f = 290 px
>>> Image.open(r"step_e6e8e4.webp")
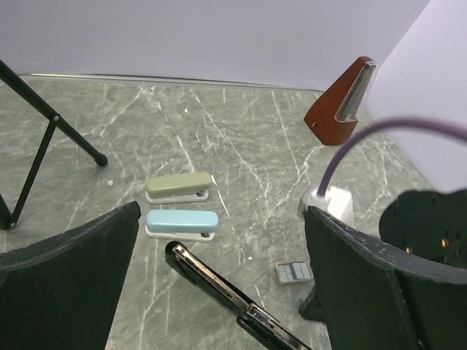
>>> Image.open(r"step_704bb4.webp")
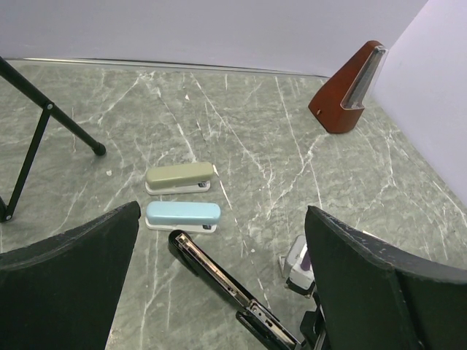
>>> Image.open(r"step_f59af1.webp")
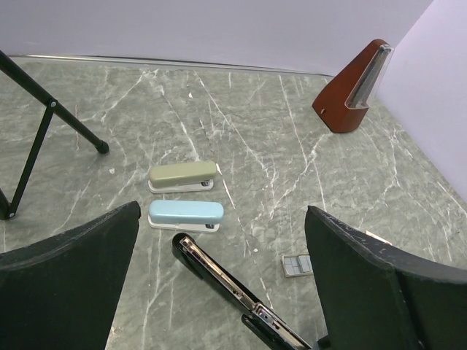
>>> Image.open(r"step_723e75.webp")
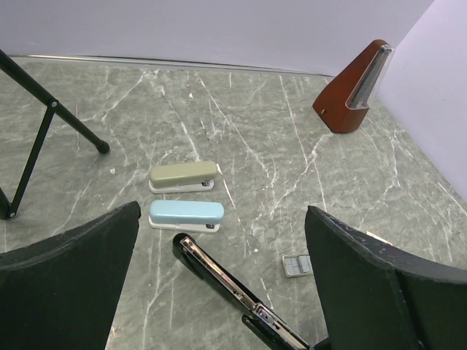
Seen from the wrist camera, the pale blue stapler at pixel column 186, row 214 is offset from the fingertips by 0.060 meters left.
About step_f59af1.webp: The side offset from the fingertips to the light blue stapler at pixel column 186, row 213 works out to 0.060 meters left.
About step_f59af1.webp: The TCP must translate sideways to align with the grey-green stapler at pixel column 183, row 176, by 0.071 meters left.
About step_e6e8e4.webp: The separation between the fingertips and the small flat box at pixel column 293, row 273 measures 0.349 meters.
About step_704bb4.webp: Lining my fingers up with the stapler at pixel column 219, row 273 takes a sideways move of 0.013 meters left.
